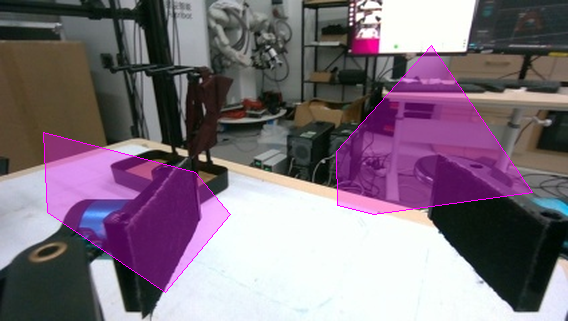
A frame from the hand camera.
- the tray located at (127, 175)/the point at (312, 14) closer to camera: The tray located at (127, 175).
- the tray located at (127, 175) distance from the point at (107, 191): 43 mm.
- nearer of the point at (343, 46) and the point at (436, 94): The point at (436, 94).
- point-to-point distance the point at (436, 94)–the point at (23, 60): 2108 mm.
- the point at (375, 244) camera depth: 347 mm.
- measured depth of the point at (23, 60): 1551 mm.
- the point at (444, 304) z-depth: 265 mm.
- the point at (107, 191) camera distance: 475 mm.
